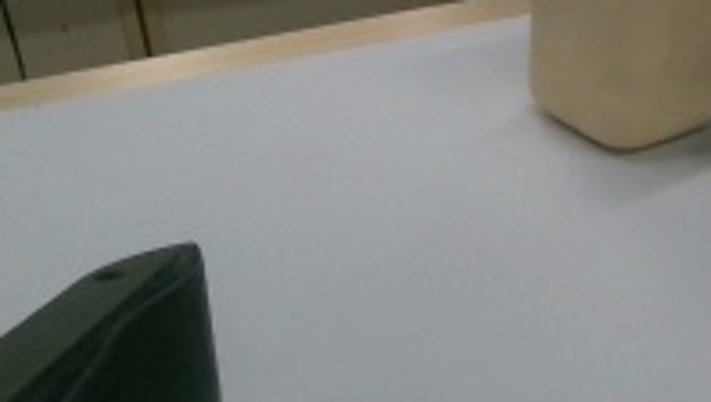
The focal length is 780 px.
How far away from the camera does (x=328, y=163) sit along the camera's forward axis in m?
0.37

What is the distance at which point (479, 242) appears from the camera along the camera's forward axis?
30.7 centimetres

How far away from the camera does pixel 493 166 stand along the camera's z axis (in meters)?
0.36

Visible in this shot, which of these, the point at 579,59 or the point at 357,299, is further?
the point at 579,59

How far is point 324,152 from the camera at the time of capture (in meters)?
0.38

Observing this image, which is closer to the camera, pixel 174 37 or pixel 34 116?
pixel 34 116

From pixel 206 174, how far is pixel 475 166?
120 millimetres

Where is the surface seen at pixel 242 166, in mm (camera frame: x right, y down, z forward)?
(-49, -15, 369)

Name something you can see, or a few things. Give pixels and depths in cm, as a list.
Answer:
- cup [644, 12]: 31.7 cm

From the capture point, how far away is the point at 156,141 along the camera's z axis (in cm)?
39.3

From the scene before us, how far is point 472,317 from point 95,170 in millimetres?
194

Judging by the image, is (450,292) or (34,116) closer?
(450,292)

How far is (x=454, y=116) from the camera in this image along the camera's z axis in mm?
401

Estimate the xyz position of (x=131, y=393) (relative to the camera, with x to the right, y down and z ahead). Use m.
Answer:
(-0.020, 0.018, 0.078)

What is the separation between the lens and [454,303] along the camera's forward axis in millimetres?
275

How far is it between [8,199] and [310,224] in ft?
0.42

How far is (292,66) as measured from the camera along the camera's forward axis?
18.42 inches

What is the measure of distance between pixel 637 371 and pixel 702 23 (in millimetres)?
175
